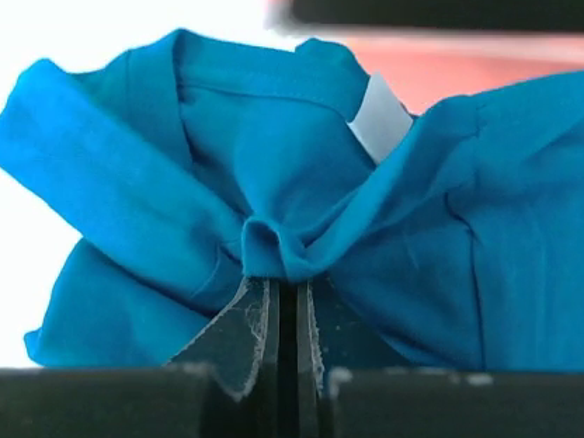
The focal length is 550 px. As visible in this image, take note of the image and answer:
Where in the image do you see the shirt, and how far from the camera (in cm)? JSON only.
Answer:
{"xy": [470, 229], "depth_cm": 15.5}

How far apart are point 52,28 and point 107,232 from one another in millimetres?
526

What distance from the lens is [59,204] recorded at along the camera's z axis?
16.3 centimetres

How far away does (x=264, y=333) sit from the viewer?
91mm

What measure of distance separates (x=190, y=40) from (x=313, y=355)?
0.136 m

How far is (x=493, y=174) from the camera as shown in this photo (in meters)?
0.156

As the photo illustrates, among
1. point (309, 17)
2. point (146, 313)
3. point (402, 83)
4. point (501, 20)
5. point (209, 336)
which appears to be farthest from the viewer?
point (309, 17)

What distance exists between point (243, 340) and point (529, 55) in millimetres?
281

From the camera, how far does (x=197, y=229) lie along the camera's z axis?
157mm

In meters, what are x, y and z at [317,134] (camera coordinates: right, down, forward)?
(0.008, -0.026, 0.167)

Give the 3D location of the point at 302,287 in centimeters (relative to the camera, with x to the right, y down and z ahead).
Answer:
(0.2, 1.4, 11.6)

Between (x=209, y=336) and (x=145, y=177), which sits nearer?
(x=209, y=336)

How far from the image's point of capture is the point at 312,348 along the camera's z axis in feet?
0.277

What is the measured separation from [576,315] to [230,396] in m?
0.139

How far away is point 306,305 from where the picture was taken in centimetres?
10.5

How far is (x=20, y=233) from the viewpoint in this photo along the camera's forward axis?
28.71 inches

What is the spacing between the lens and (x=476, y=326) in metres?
0.148

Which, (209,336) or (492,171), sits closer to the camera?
(209,336)
